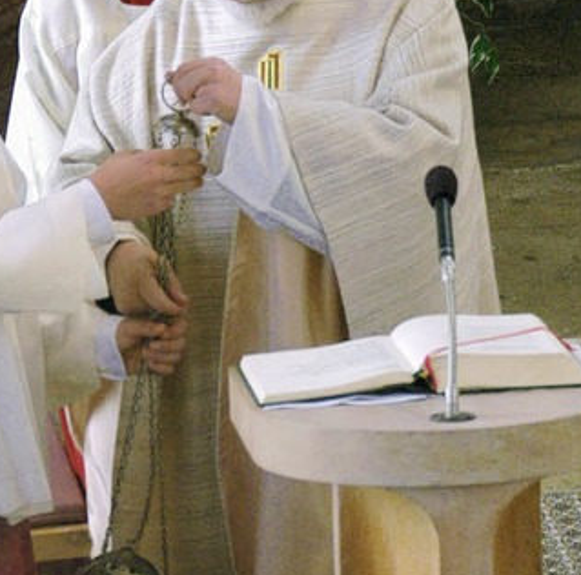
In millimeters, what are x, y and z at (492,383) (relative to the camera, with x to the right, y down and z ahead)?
(226, 107, 4749)

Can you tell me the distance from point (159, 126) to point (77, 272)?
29.7 inches

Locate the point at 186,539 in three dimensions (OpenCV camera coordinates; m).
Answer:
(-0.18, 0.43, 7.32)

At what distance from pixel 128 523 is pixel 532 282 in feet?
22.4

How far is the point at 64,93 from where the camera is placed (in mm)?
7819

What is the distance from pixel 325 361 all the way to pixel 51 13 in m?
2.95

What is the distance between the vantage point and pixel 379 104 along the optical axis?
682cm

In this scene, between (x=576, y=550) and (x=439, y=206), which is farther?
(x=576, y=550)

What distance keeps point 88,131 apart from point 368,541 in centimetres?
164

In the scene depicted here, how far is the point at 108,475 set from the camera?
727 centimetres

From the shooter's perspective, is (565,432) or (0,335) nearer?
(565,432)

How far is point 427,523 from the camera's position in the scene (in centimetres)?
482

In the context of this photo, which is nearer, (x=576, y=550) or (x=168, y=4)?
(x=168, y=4)

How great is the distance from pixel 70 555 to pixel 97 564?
1.38 meters

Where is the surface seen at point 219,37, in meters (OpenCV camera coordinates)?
(-0.12, -0.41, 6.97)

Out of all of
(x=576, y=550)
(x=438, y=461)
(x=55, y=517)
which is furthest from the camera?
(x=576, y=550)

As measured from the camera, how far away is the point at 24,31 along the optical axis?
25.9 ft

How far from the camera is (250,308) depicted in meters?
6.87

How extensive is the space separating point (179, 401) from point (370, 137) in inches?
31.9

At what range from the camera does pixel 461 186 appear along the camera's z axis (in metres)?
6.89

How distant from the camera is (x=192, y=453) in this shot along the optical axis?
287 inches

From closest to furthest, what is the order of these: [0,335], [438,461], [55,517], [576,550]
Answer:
[438,461], [0,335], [55,517], [576,550]

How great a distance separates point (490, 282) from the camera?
23.7ft
